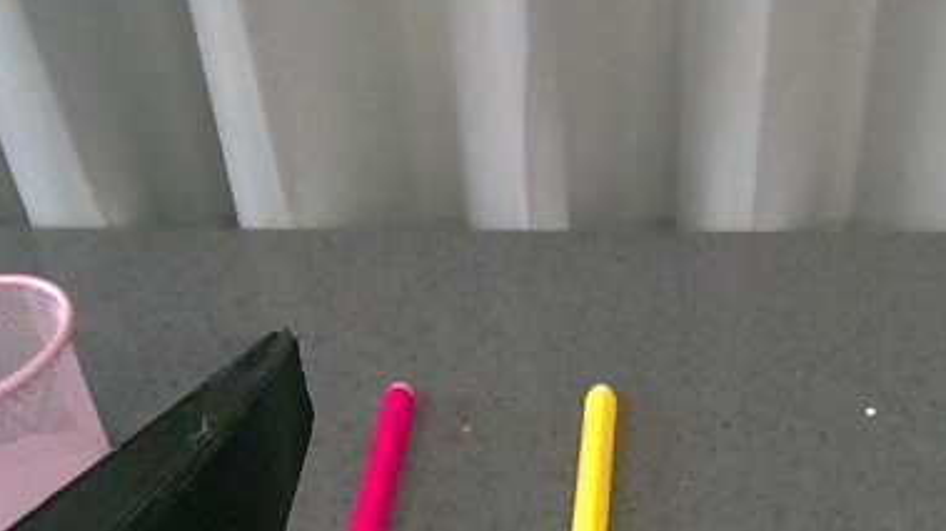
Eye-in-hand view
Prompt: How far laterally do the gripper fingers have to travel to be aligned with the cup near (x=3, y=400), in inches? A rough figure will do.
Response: Left by 10 inches.

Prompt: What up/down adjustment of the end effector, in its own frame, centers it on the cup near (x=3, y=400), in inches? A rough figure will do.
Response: Down by 8 inches.

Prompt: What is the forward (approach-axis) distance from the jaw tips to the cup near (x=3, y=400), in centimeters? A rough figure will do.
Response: Around 20 centimeters.

